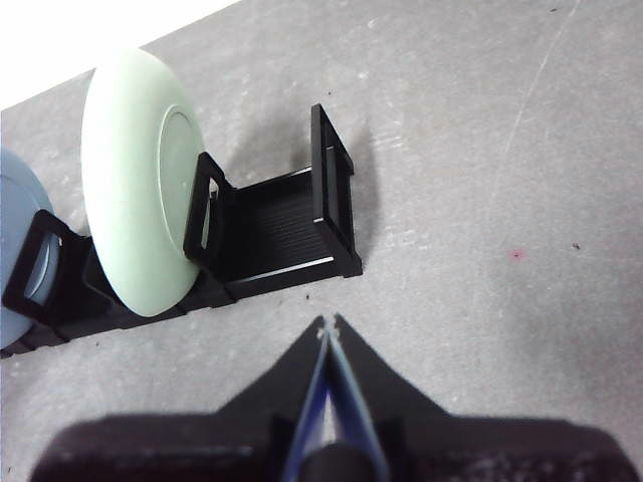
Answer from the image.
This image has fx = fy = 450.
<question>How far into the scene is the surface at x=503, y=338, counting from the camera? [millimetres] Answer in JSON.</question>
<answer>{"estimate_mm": 288}</answer>
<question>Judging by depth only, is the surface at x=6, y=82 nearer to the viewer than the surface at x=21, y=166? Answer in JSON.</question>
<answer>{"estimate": false}</answer>
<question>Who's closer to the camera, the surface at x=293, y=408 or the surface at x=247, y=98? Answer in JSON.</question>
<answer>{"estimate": "surface at x=293, y=408"}</answer>
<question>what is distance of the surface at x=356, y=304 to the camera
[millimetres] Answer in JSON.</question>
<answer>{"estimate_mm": 343}</answer>
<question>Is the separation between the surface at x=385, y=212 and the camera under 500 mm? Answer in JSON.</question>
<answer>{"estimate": true}</answer>
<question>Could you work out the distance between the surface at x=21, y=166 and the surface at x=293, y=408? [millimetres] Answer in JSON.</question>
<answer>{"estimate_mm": 474}</answer>
